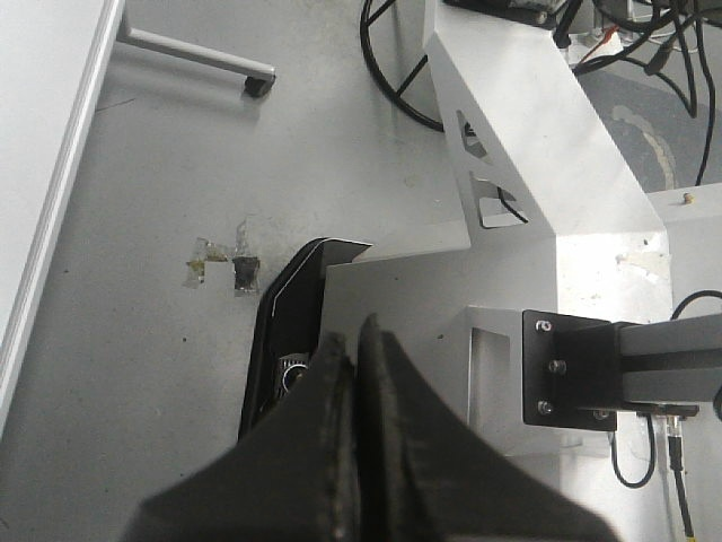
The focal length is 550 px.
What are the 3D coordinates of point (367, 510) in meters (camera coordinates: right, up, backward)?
(0.001, -0.044, -0.093)

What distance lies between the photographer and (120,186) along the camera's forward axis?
103.7cm

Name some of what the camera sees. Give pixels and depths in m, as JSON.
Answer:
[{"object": "grey floor", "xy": [134, 340], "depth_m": 0.986}, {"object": "table leg", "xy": [192, 51], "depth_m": 1.059}]

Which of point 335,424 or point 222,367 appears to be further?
point 222,367

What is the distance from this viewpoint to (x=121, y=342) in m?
0.979

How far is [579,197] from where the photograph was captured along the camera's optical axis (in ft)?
1.625

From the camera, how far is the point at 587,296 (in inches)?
19.52

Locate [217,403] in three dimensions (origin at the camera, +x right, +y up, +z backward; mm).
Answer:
(-261, -284, -1003)

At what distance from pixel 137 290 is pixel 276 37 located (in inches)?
24.25

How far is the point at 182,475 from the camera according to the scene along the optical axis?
0.953 m

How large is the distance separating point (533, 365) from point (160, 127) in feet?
3.075

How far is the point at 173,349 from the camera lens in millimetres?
1002

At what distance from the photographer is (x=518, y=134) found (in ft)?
1.519

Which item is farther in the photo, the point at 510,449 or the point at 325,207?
the point at 325,207

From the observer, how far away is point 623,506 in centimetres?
45.0

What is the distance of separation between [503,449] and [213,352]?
2.195ft

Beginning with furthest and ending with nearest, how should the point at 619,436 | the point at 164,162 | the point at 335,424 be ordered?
1. the point at 164,162
2. the point at 619,436
3. the point at 335,424

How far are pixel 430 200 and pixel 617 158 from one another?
74.5 centimetres
